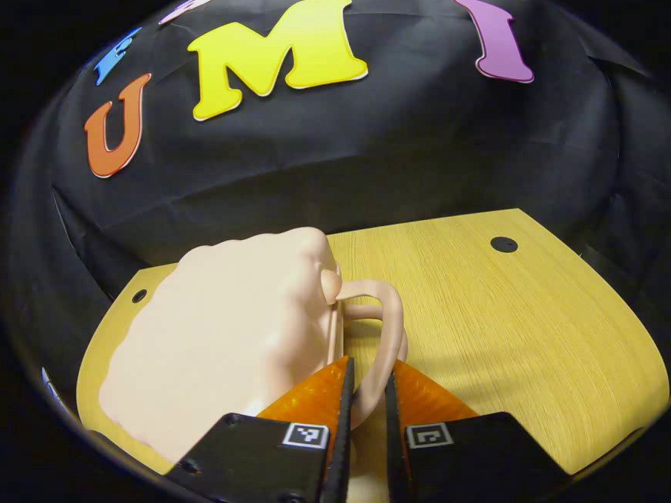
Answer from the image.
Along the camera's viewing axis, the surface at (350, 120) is 35.3 centimetres out.
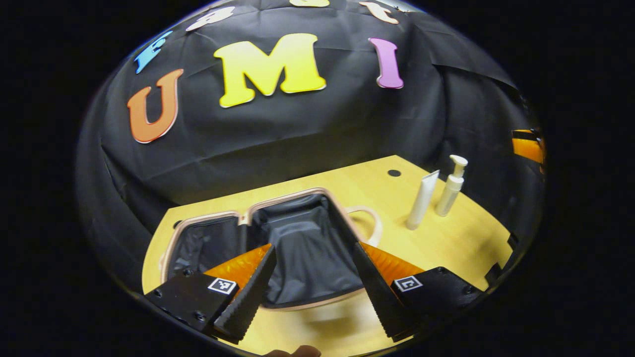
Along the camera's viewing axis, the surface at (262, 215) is 36.8 centimetres out.
